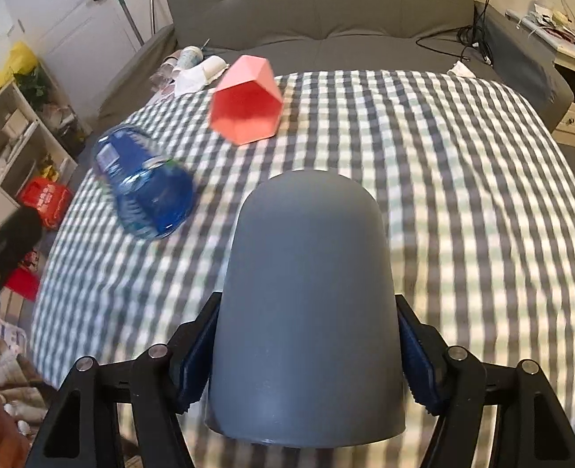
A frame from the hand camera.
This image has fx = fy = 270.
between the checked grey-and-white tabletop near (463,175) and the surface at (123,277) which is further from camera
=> the surface at (123,277)
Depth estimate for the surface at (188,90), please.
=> 73.5 cm
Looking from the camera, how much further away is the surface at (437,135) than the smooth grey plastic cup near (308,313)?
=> 12.3 cm
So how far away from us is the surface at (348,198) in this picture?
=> 9.8 cm
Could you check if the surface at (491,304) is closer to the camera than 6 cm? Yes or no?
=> no
